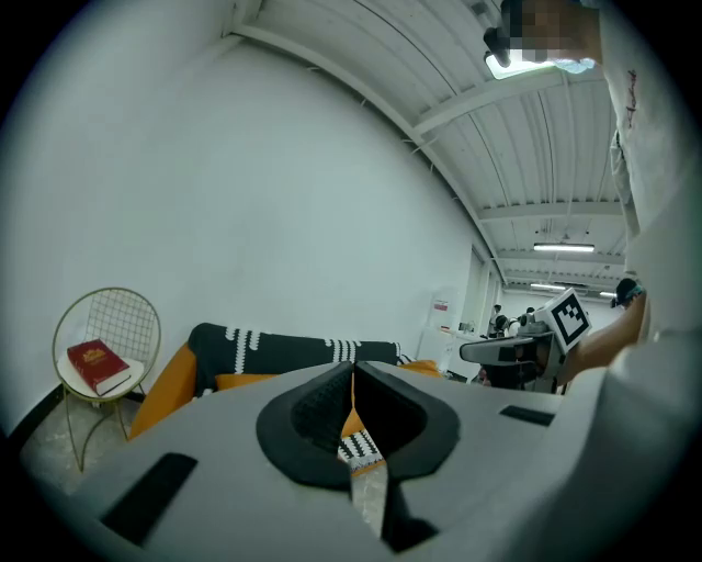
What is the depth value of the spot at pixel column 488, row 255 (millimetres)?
3154 millimetres.

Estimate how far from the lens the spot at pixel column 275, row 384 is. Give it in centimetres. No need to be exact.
7 centimetres.

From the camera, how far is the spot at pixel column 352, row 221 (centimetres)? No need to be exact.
114 centimetres.

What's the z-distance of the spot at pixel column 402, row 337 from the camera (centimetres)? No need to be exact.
153 centimetres.

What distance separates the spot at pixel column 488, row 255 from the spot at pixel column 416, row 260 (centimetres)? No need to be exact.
299 centimetres.

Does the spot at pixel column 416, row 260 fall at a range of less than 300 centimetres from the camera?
Yes.

